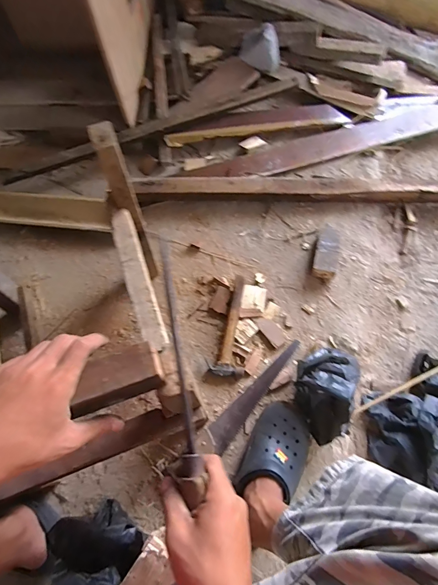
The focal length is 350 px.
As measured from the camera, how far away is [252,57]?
1.141 meters

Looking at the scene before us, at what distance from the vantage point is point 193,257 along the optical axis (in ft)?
3.095

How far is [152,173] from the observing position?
3.488 feet

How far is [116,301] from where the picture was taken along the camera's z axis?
2.907 feet

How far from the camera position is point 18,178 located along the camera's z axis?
40.12 inches

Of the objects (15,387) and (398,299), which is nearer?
(15,387)

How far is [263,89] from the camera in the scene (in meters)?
1.129

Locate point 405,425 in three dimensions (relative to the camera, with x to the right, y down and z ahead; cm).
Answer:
(38.4, 27.3, 71.6)

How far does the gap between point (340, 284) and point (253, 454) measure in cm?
46.8

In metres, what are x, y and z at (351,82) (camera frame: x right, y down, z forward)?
(0.437, -0.693, 1.147)

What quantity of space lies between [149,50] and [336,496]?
4.588 ft

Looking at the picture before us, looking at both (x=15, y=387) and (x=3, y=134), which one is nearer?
(x=15, y=387)

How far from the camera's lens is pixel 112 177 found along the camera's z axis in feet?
1.929

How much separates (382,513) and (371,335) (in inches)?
20.91

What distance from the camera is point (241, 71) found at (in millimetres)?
1148

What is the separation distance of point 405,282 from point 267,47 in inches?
33.52

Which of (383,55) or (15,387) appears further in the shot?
(383,55)

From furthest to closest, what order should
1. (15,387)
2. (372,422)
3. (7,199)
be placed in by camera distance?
(7,199), (372,422), (15,387)

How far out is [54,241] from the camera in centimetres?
100.0

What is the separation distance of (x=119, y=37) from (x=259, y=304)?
0.859 meters

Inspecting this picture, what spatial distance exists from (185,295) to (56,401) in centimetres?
60.0

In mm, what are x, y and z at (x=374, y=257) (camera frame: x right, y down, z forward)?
(419, -95, 937)

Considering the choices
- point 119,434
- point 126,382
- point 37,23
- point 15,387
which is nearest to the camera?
point 15,387
